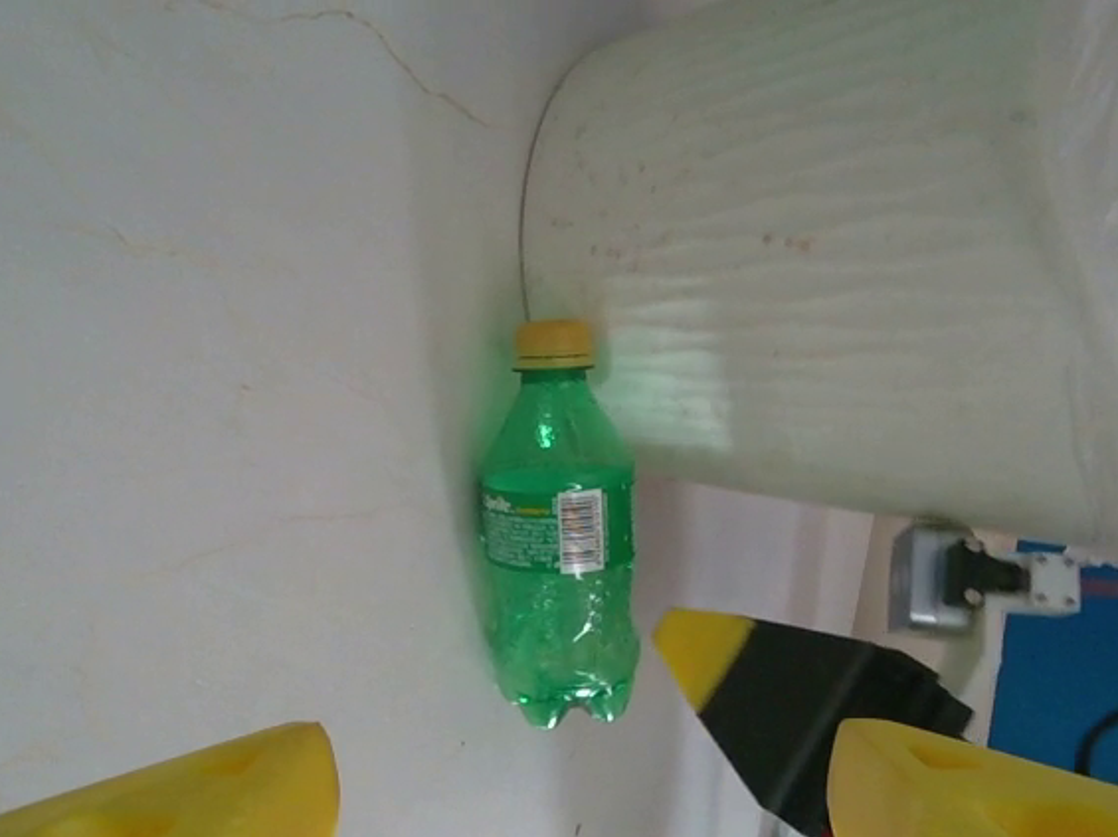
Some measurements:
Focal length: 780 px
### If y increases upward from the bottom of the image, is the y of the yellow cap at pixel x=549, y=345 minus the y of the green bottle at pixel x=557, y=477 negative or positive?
positive

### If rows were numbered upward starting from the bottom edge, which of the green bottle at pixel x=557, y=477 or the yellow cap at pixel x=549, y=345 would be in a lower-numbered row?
the green bottle

